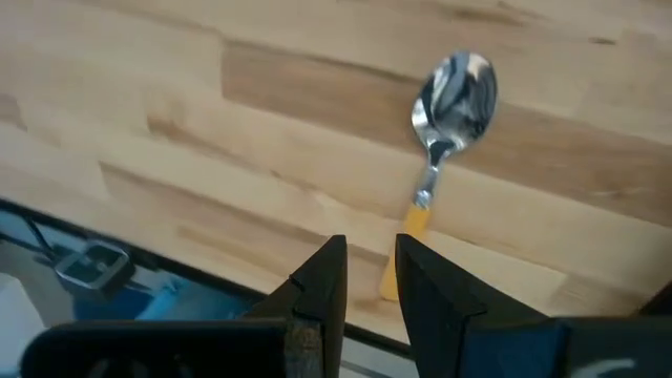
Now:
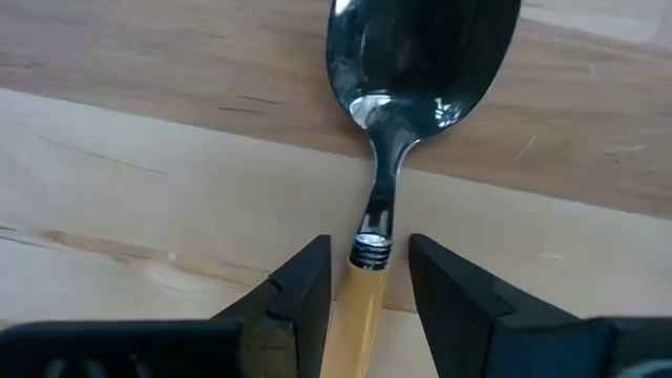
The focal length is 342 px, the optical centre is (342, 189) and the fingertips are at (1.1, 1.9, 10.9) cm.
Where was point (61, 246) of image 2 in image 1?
[278, 179]
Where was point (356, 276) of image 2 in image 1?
[413, 209]
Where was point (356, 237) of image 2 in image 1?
[415, 191]
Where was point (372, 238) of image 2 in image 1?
[423, 192]
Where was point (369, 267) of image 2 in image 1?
[419, 206]
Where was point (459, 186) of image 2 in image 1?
[475, 175]
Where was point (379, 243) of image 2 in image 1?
[426, 195]
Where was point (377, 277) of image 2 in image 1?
[424, 212]
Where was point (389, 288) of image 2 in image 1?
[429, 220]
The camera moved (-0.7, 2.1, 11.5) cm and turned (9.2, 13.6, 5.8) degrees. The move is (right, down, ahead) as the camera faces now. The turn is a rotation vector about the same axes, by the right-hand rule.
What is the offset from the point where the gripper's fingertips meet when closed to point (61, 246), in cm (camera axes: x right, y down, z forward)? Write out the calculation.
In image 1: (278, 179)
Lens distortion: small
Without the rotation = (278, 179) rotated by (-9.2, -13.6, -5.8) degrees = (189, 247)
Disparity in x = 189 − 61 = 128 px
Pixels from centre = 189 − 342 = -153 px
Depth = (focal length × move right − pixels from centre × move ahead) ÷ disparity = (342 × (-0.7) − (-153) × 11.5) ÷ 128 = (-239.4 − (-1759.5)) ÷ 128 = 1520.1 ÷ 128 = 11.9 cm
Right of the camera = (x − centre x) × depth ÷ focal length = (61 − 342) × 11.9 ÷ 342 = -9.8 cm
Down from the camera = (y − centre y) × depth ÷ focal length = (246 − 189) × 11.9 ÷ 342 = 2.0 cm
Offset = (right, down, depth) − fingertips = (-9.8, 2.0, 11.9) − (1.1, 1.9, 10.9) = (-10.9, 0.1, 1.0) cm
Between the fingers? no
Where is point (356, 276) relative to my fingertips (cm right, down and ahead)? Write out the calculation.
In image 1: (413, 209)
Lens distortion: small, but the point shifts too little to triangulate reliably
Estimated depth ≈ 10.5 cm
Right of the camera = (x − centre x) × depth ÷ focal length = (356 − 342) × 10.5 ÷ 342 = 0.4 cm
Down from the camera = (y − centre y) × depth ÷ focal length = (276 − 189) × 10.5 ÷ 342 = 2.7 cm
Offset = (right, down, depth) − fingertips = (0.4, 2.7, 10.5) − (1.1, 1.9, 10.9) = (-0.7, 0.8, -0.4) cm
Between the fingers? yes
